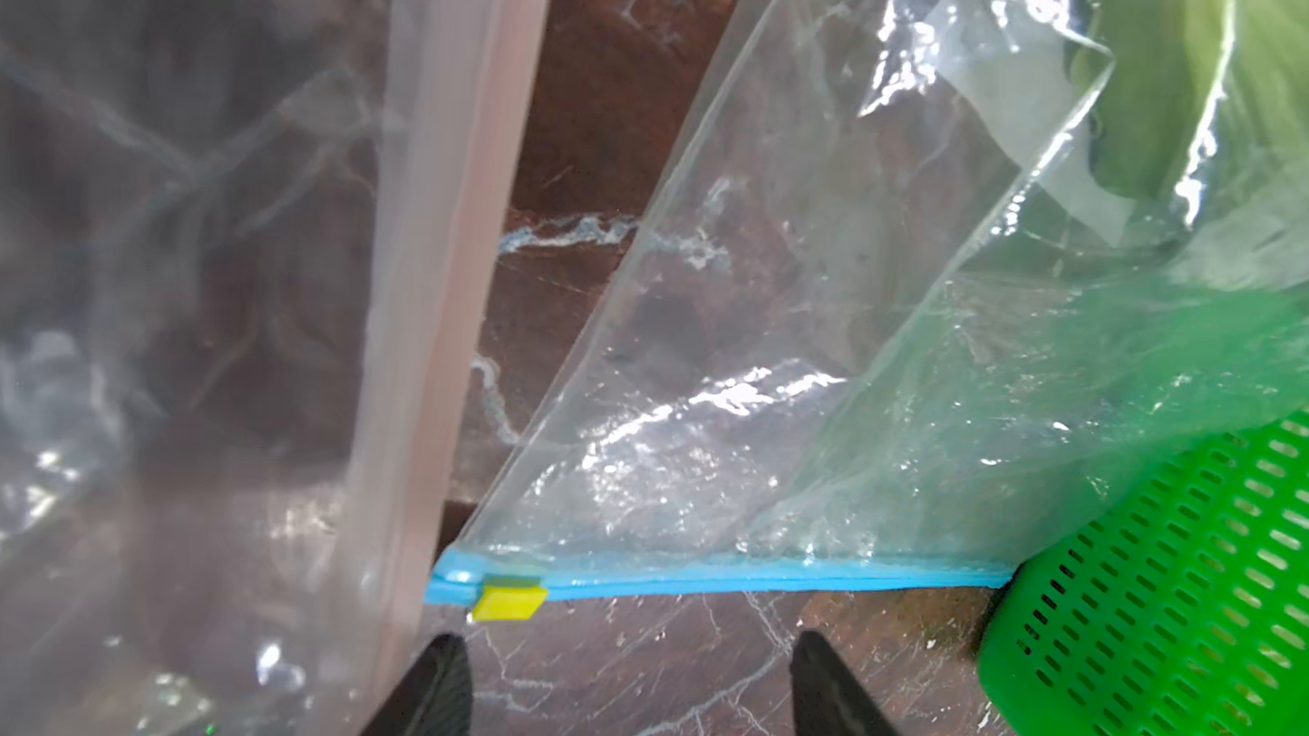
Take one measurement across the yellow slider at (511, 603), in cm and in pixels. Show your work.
Actual size ≈ 1.4 cm
Edges: (476, 603), (542, 603)
Size in pixels = 542 - 476 = 66 px
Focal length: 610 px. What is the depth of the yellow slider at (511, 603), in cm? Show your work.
Depth = focal length · actual size / size in pixels = 610 · 1.4 / 66 = 12.9 cm
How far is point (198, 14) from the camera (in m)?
0.08
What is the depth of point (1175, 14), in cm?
11.7
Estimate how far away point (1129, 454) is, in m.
0.23
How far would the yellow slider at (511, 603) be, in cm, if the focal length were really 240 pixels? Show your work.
Depth = focal length · actual size / size in pixels = 240 · 1.4 / 66 = 5.1 cm
